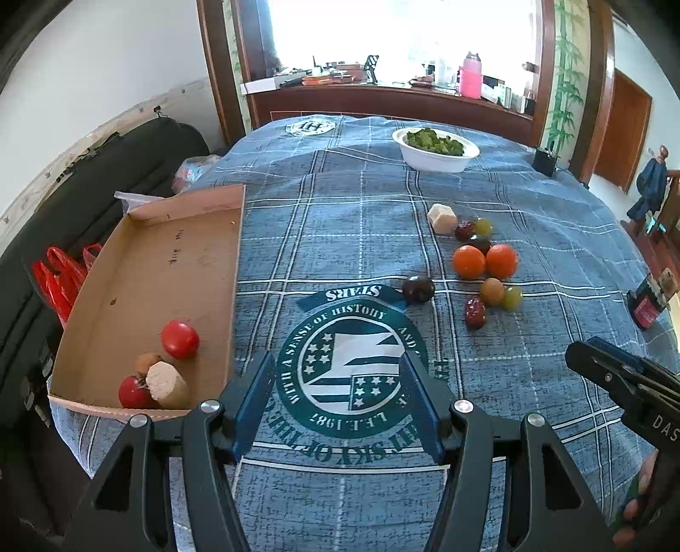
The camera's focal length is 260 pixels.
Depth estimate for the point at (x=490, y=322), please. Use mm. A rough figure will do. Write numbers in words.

Two hundred five millimetres

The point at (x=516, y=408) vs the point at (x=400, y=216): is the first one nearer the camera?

Yes

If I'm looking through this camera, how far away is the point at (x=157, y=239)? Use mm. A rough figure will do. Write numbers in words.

Two hundred ninety-nine millimetres

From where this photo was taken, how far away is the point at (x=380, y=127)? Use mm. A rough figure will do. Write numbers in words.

Five hundred forty-nine millimetres

